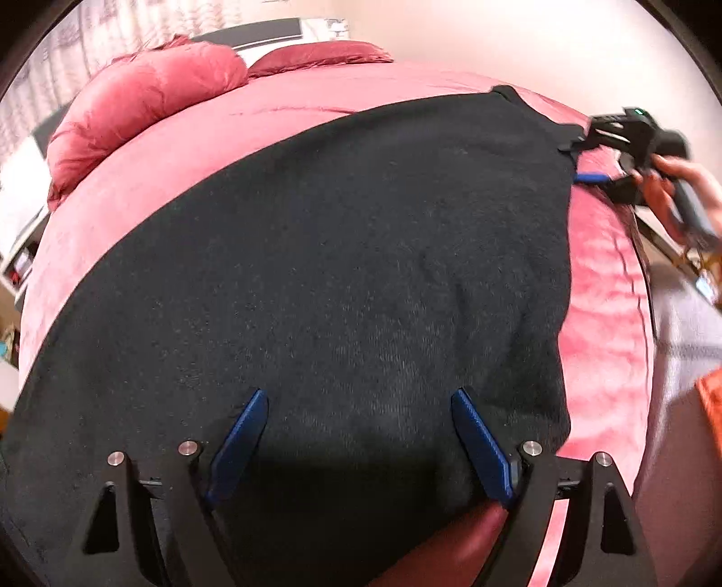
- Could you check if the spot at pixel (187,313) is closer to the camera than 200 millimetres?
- Yes.
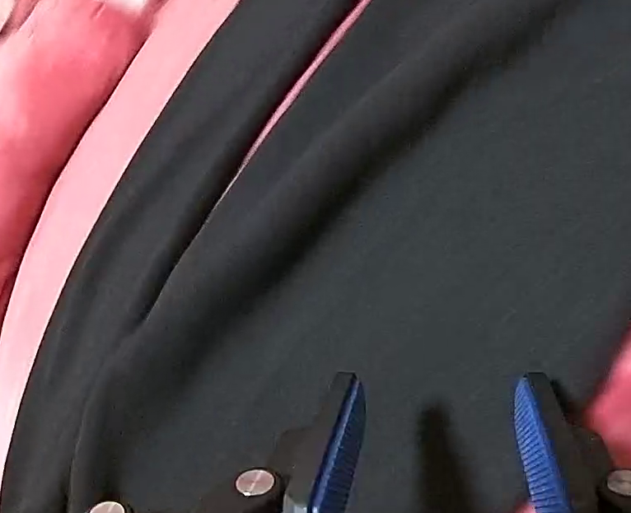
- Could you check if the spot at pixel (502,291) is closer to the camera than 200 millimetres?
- Yes.
